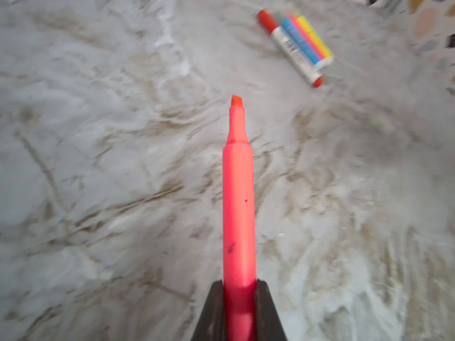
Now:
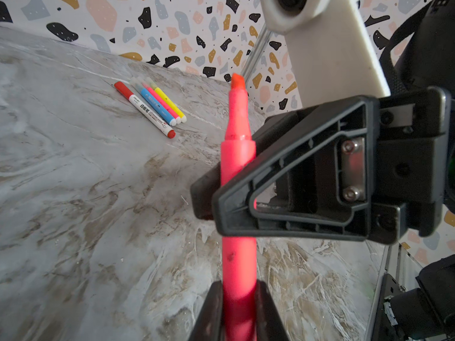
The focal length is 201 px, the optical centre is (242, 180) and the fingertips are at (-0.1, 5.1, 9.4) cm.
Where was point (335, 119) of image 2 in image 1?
out of view
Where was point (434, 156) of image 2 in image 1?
out of view
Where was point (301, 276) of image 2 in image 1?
out of view
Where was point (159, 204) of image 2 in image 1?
[309, 173]
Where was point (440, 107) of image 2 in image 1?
out of view
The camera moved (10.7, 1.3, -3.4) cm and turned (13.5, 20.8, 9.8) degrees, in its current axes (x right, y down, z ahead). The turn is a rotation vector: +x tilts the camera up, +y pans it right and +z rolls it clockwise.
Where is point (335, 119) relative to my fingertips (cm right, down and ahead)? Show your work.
In image 1: out of view, so can't triangulate
Depth by eye ≈ 9.1 cm
Right of the camera ≈ 4.2 cm
Down from the camera ≈ -2.6 cm
Offset = (right, down, depth) − fingertips = (4.2, -2.6, 9.1) − (-0.1, 5.1, 9.4) = (4.3, -7.7, -0.3) cm
If I closed now, would that point be between the fingertips? no
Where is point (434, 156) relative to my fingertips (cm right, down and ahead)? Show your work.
In image 1: out of view, so can't triangulate
Depth by eye ≈ 8.9 cm
Right of the camera = (x − centre x) × depth / focal length = (434 − 242) × 8.9 / 201 = 8.5 cm
Down from the camera = (y − centre y) × depth / focal length = (156 − 180) × 8.9 / 201 = -1.1 cm
Offset = (right, down, depth) − fingertips = (8.5, -1.1, 8.9) − (-0.1, 5.1, 9.4) = (8.6, -6.2, -0.5) cm
If I closed now, would that point be between the fingertips? no
